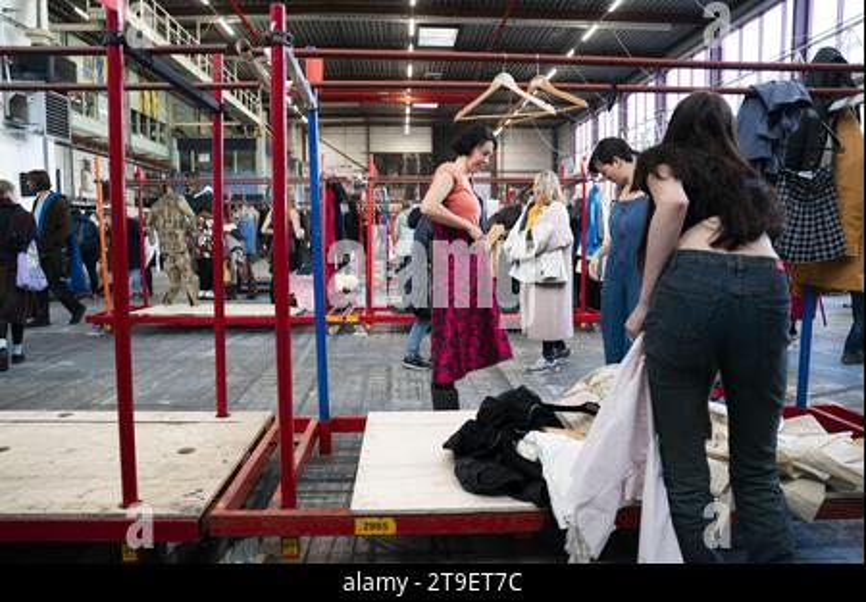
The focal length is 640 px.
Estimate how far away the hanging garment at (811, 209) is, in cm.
256.2
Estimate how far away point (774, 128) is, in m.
2.449
